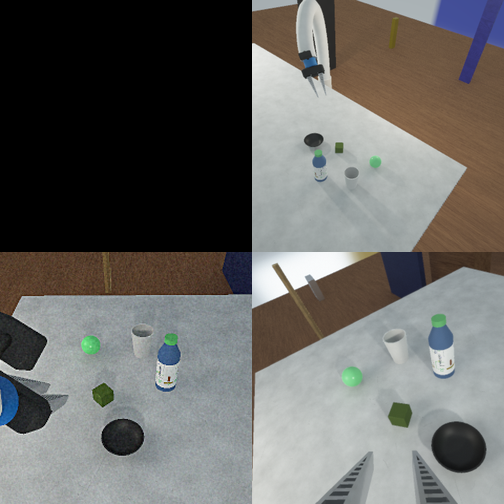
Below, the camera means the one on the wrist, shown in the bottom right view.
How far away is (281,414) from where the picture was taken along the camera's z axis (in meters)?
0.585

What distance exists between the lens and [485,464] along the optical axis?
1.061 feet

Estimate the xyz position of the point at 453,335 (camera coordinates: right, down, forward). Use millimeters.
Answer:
(238, -134, 581)

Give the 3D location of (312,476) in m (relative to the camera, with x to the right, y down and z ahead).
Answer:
(-0.135, 0.206, 0.423)

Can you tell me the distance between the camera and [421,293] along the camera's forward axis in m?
0.829

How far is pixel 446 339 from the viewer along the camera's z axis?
15.72 inches

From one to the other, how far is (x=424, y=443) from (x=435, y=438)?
33 millimetres

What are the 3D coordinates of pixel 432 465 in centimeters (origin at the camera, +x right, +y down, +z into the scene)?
(10.3, 16.4, 35.4)

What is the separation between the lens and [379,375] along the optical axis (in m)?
0.565

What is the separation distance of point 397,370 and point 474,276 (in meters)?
0.603

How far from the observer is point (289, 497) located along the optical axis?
409 mm

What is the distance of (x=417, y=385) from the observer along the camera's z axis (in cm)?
49.2

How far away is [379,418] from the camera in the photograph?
0.463 metres

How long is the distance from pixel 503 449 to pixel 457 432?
0.275ft

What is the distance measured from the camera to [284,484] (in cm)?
43.3
